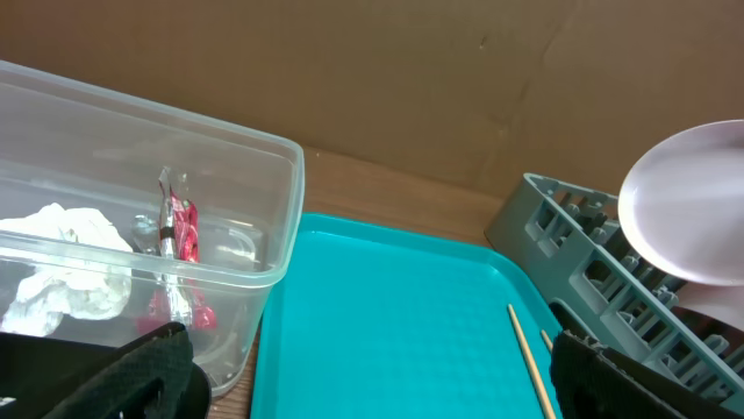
Please estimate how far the chopstick seen at (533, 370) lies ahead of the gripper tips along its pointing axis. Give it in centimetres. Round it. Write numbers in words.
Answer:
Seventeen centimetres
pointing at the chopstick seen at (533, 370): required horizontal and vertical move
Give it in centimetres. Round it. Write numbers in words.
Answer:
Right fifteen centimetres, then down twenty-one centimetres
